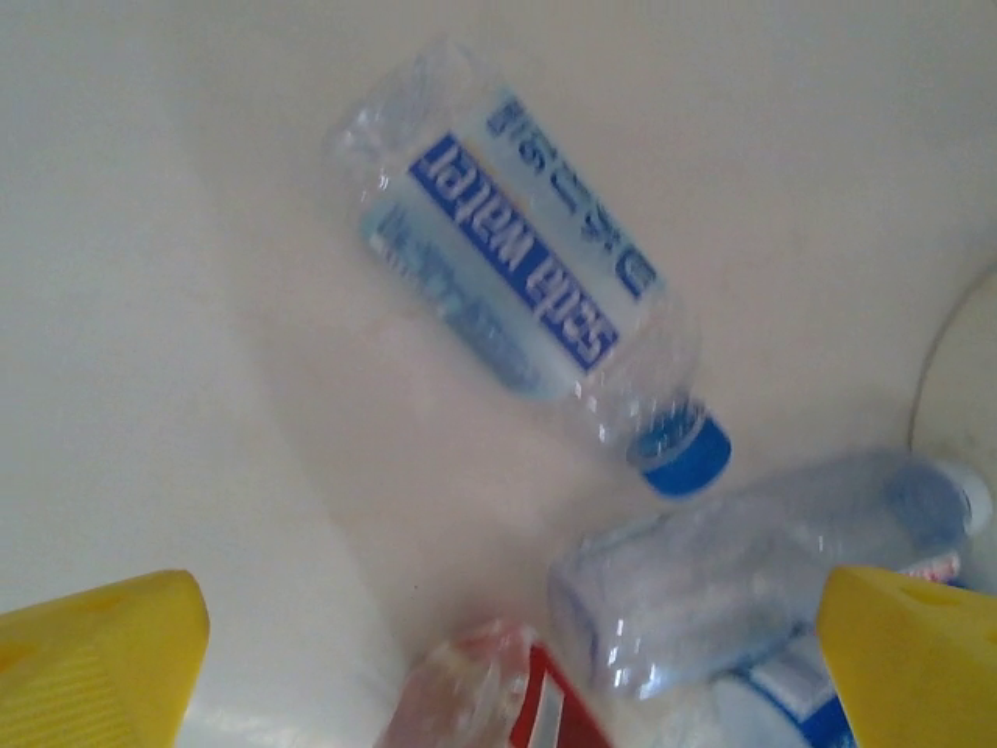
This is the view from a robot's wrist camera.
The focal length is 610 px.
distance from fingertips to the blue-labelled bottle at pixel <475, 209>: 0.11 meters
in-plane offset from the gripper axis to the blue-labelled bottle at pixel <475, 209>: 0.01 meters to the left, 0.04 meters up
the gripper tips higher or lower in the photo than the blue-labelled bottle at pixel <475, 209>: lower
